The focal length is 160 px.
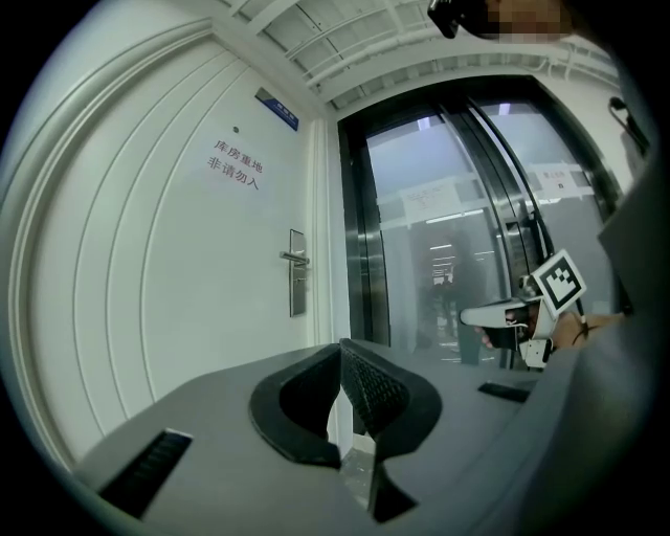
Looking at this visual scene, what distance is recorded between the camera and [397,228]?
0.92 meters

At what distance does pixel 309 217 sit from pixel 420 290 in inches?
27.28

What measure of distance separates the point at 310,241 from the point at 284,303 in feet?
0.93

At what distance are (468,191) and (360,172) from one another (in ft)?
2.50

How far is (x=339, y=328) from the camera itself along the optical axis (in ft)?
2.45

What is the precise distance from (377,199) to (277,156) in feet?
2.27

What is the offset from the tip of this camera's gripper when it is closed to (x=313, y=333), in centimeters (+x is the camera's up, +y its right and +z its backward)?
(-21.1, -10.0, -48.0)

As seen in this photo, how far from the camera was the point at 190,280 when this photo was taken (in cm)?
29.3

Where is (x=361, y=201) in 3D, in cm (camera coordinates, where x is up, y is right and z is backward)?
(45.8, 17.5, -105.5)

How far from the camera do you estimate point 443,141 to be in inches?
30.41

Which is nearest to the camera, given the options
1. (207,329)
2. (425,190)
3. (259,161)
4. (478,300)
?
(207,329)

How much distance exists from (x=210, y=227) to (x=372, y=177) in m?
1.08

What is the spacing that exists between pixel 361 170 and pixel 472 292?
1.11m

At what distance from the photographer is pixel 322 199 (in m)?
0.75

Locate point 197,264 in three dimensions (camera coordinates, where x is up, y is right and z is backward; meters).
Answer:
(0.005, -0.342, -0.312)

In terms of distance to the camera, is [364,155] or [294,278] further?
[364,155]

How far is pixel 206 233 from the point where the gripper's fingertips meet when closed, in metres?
0.44

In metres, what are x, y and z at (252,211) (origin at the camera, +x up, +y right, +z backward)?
(0.180, -0.277, -0.469)

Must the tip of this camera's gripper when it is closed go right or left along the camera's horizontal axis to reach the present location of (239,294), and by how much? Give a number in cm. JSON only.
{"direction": "left", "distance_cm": 28.2}

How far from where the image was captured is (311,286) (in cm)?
63.0

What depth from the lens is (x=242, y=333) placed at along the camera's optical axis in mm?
384

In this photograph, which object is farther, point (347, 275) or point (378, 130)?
point (378, 130)

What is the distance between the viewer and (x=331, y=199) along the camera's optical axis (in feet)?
2.81

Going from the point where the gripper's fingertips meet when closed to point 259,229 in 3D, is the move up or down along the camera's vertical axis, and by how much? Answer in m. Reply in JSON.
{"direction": "up", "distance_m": 0.175}

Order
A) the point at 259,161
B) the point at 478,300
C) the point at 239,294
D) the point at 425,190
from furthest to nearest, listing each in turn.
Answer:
the point at 425,190 > the point at 478,300 > the point at 259,161 > the point at 239,294

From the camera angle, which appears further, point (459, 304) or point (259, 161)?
point (459, 304)

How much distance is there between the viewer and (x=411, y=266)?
2.775 ft
